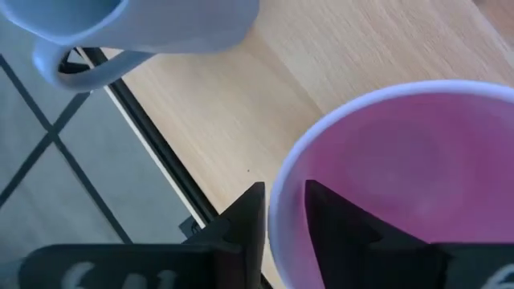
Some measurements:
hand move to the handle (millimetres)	102 to the left / 42 up / 45 forward
